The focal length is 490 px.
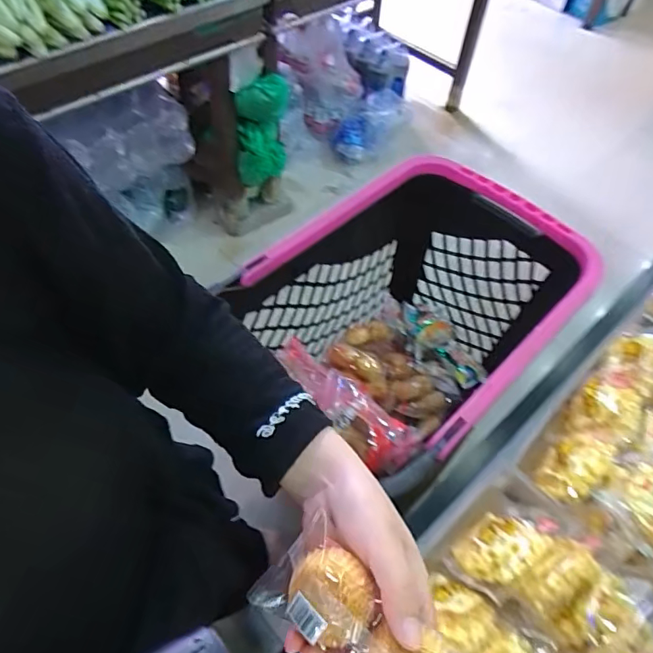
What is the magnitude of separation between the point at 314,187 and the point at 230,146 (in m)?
0.443

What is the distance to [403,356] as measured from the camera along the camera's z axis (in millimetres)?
983

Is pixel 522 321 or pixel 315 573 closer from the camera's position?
pixel 315 573

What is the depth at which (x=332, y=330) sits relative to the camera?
1.001 meters

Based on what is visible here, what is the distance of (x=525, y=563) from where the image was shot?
425 millimetres

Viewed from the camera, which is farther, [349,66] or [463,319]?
[349,66]

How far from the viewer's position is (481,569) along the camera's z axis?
435 millimetres

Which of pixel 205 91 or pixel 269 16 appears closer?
pixel 269 16

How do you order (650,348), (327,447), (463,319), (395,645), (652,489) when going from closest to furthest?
1. (395,645)
2. (327,447)
3. (652,489)
4. (650,348)
5. (463,319)

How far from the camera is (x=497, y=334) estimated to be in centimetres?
100.7

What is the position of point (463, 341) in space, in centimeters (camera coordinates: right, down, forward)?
(30.2, 3.3, 108.1)

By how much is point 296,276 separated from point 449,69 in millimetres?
2187

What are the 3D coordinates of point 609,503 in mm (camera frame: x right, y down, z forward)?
(262, 164, 452)

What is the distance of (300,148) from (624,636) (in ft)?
6.758

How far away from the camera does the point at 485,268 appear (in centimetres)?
94.2

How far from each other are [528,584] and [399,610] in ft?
0.756

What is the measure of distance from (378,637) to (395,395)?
0.675 metres

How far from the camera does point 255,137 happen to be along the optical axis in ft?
5.252

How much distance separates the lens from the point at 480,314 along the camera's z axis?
39.95 inches

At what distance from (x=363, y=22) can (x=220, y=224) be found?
4.545ft

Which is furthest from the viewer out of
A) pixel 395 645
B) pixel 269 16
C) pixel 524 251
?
pixel 269 16

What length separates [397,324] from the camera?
1030 millimetres

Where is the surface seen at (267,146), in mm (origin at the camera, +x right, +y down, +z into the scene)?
(-197, -601, 1631)
